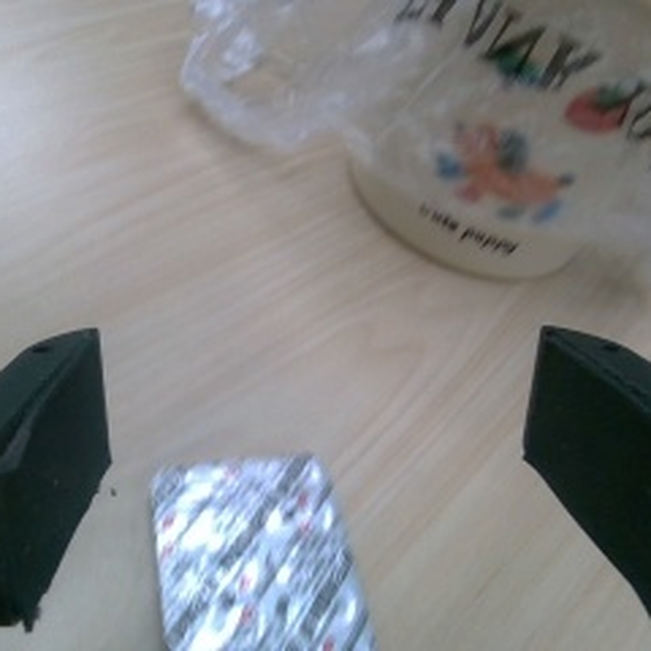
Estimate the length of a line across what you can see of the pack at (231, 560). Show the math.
Real size ~ 5.7 cm
Edges: (159, 567), (348, 550)
Size in the image = sqrt((348 - 159)**2 + (567 - 550)**2) = 190 px
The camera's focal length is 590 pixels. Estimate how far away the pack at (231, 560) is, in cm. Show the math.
Depth = focal length * real size / size in the image = 590 * 5.7 / 190 = 17.7 cm
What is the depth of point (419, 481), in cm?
20.8
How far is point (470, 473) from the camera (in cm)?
21.4
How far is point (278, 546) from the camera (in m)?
0.175
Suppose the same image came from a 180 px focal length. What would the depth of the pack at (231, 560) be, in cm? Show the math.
Depth = focal length * real size / size in the image = 180 * 5.7 / 190 = 5.4 cm
